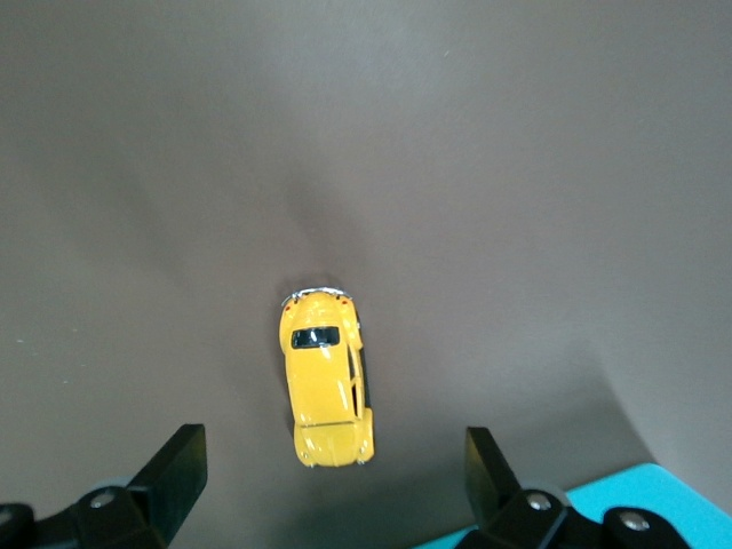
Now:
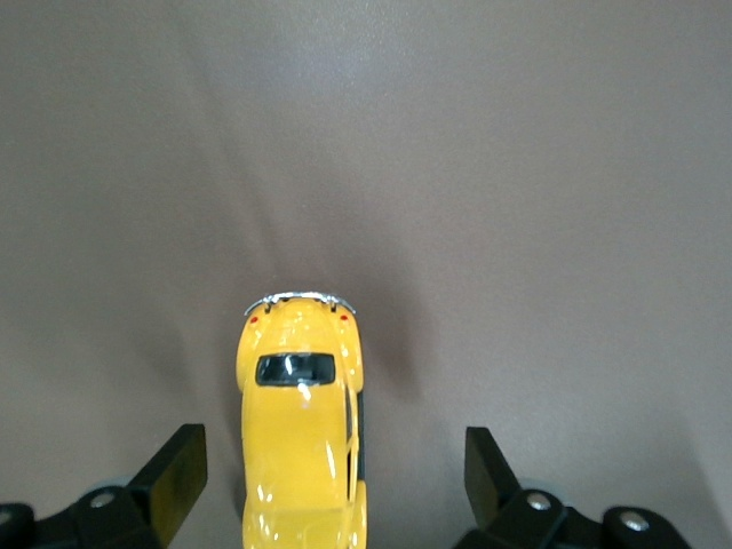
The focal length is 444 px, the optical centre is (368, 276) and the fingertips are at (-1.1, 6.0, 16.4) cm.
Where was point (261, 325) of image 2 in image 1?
[292, 311]
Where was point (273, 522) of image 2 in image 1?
[312, 435]
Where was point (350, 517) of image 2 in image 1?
[360, 429]
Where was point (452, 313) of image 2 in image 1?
[421, 292]
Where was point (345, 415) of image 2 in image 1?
[347, 363]
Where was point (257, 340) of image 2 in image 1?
[291, 321]
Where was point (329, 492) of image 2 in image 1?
[342, 409]
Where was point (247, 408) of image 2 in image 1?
[288, 364]
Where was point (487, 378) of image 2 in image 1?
[451, 333]
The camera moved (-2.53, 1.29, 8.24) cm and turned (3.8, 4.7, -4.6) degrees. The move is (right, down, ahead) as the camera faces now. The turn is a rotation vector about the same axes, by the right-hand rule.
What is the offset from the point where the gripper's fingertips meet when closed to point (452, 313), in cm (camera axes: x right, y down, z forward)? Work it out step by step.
Match in image 1: (421, 292)
Lens distortion: small
Corrected for the turn = (421, 292) rotated by (-3.8, -4.7, 4.6) degrees = (382, 324)
Parallax in x = 382 - 452 = -70 px
Pixels from centre = 382 - 368 = 14 px
Depth = (focal length * move right - pixels from centre * move ahead) / parallax = (444 * (-2.53) - 14 * 8.24) / (-70) = (-1123.32 - 115.36) / (-70) = -1238.68 / (-70) = 17.7 cm
Right of the camera = (x - centre x) * depth / focal length = (452 - 368) * 17.7 / 444 = 3.3 cm
Down from the camera = (y - centre y) * depth / focal length = (313 - 276) * 17.7 / 444 = 1.5 cm
From the fingertips = (right, down, depth) - fingertips = (3.3, 1.5, 17.7) - (-1.1, 6.0, 16.4) = (4.4, -4.5, 1.3) cm
Between the fingers? no
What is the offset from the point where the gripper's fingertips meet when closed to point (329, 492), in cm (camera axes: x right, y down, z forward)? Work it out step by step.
Match in image 1: (342, 409)
Lens distortion: small
Corrected for the turn = (342, 409) rotated by (-3.8, -4.7, 4.6) degrees = (292, 439)
Parallax in y = 439 - 492 = -53 px
Pixels from centre = 439 - 276 = 163 px
Depth = (focal length * move down - pixels from centre * move ahead) / parallax = (444 * 1.29 - 163 * 8.24) / (-53) = (572.76 - 1343.12) / (-53) = -770.36 / (-53) = 14.5 cm
Right of the camera = (x - centre x) * depth / focal length = (329 - 368) * 14.5 / 444 = -1.3 cm
Down from the camera = (y - centre y) * depth / focal length = (492 - 276) * 14.5 / 444 = 7.1 cm
From the fingertips = (right, down, depth) - fingertips = (-1.3, 7.1, 14.5) - (-1.1, 6.0, 16.4) = (-0.2, 1.1, -1.9) cm
Between the fingers? yes
